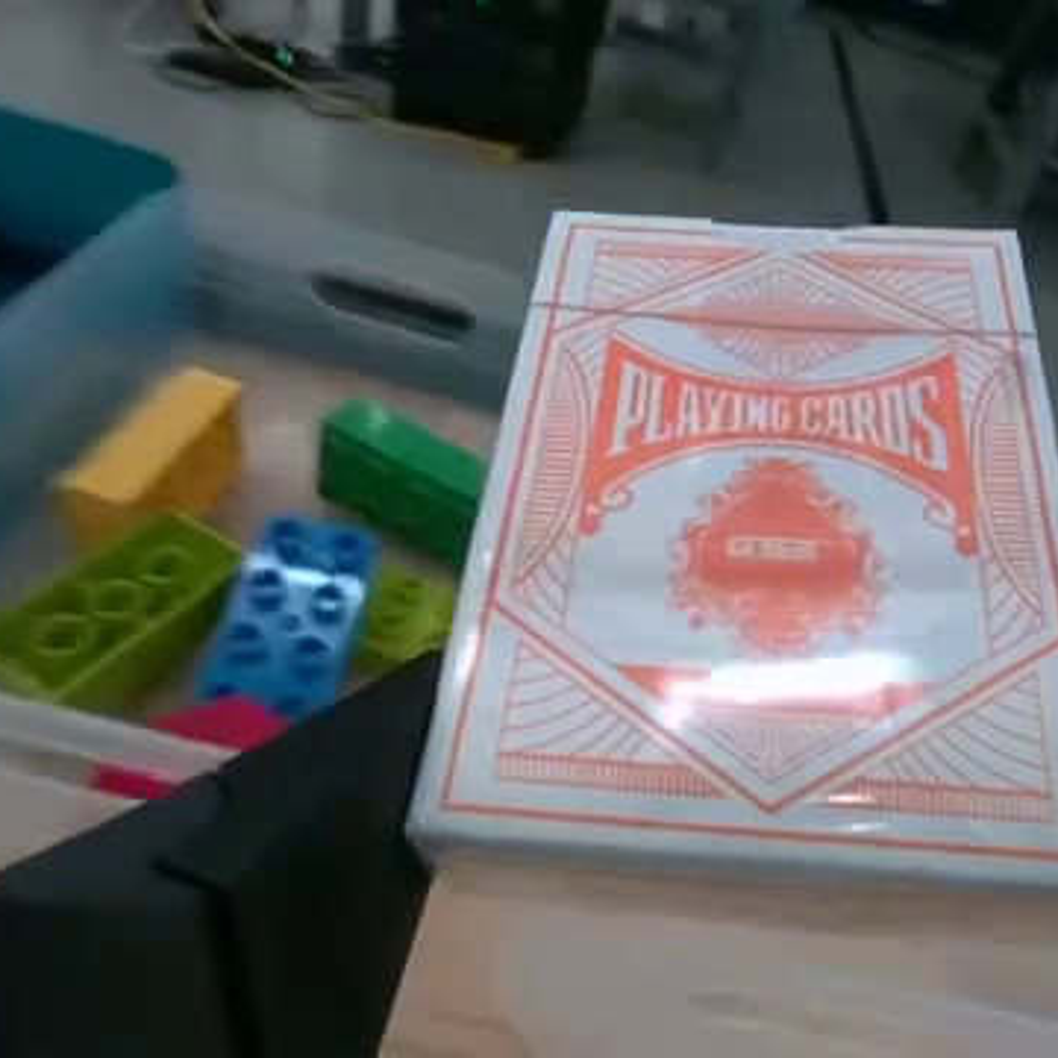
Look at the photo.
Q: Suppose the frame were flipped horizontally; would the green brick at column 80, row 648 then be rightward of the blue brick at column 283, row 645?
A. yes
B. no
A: A
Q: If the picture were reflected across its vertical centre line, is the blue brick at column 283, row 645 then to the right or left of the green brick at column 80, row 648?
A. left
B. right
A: A
